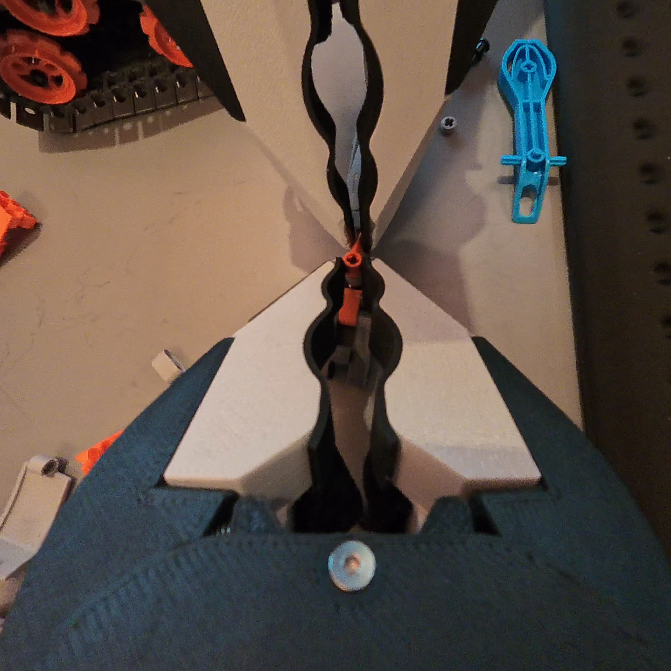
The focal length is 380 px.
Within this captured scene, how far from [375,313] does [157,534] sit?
0.067 metres

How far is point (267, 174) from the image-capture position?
19.2 cm

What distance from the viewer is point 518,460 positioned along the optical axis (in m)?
0.067

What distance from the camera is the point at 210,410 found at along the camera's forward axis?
7.9 cm

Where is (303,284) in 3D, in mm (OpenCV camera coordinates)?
(-9, -17, 117)

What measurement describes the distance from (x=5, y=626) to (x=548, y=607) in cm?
6.7

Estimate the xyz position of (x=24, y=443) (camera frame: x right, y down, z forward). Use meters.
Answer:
(-0.143, 0.048, 0.188)

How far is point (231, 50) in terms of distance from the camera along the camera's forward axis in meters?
0.090

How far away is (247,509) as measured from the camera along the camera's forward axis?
0.062 m

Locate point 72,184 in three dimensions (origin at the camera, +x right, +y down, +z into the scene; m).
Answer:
(-0.143, -0.085, 0.209)

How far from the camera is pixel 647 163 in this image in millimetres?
144

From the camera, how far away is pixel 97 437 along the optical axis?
184mm

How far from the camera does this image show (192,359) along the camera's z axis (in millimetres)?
183

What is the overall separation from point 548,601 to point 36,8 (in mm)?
267

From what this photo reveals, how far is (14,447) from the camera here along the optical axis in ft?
0.619
